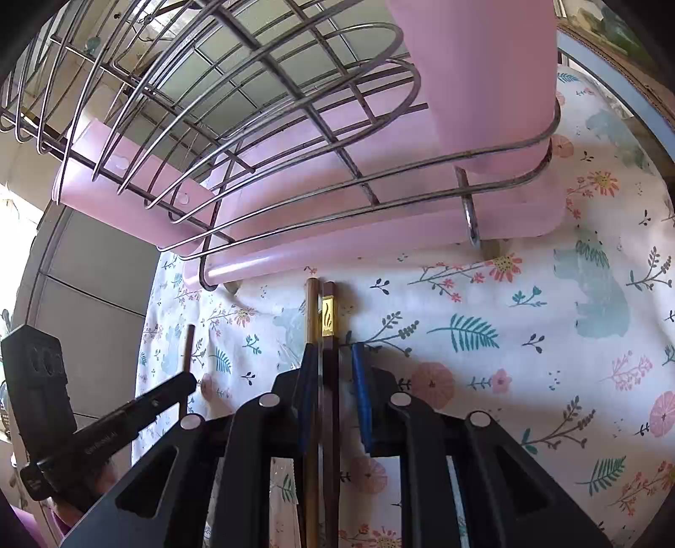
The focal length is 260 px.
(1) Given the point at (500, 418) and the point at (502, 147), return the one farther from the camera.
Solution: the point at (500, 418)
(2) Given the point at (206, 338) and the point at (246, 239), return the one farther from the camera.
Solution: the point at (206, 338)
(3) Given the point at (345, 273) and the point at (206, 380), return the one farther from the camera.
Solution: the point at (206, 380)
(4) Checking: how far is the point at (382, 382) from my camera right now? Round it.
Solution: 9 cm
